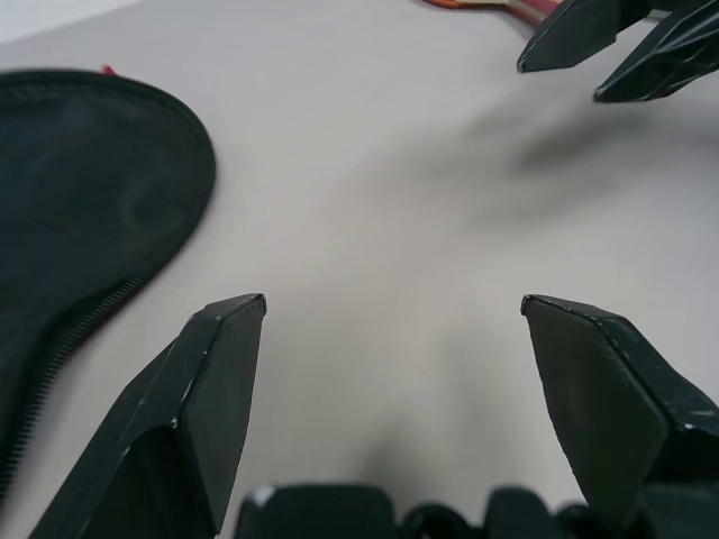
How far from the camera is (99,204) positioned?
20.2 centimetres

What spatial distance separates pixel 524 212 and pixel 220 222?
135 millimetres

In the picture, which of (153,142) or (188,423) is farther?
(153,142)

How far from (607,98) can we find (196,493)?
168 mm

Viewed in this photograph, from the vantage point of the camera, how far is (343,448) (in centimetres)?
12.5

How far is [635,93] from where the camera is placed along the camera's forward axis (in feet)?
0.499

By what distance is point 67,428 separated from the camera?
0.441 feet

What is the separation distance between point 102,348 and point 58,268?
0.156 feet

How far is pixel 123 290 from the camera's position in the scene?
170mm

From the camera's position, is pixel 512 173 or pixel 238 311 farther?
pixel 512 173

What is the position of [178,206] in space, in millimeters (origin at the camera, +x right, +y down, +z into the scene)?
(-82, -30, 201)

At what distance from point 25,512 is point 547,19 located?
24.9 cm

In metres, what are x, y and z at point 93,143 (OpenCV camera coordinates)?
(-0.142, -0.069, 0.236)

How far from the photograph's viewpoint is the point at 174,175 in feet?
0.709

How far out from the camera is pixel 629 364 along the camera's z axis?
0.066m

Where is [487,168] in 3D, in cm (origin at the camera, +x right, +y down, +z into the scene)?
(6.4, -5.1, 22.0)

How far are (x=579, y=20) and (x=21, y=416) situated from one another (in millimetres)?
245

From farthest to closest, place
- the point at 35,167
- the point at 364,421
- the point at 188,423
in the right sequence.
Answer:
the point at 35,167, the point at 364,421, the point at 188,423

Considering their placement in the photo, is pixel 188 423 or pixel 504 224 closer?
pixel 188 423

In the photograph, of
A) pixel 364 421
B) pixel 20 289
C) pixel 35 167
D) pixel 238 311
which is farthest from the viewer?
pixel 35 167

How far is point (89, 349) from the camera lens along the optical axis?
15.3 centimetres

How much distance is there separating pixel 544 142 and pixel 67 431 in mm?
243

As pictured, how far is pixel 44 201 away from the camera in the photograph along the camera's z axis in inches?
8.03
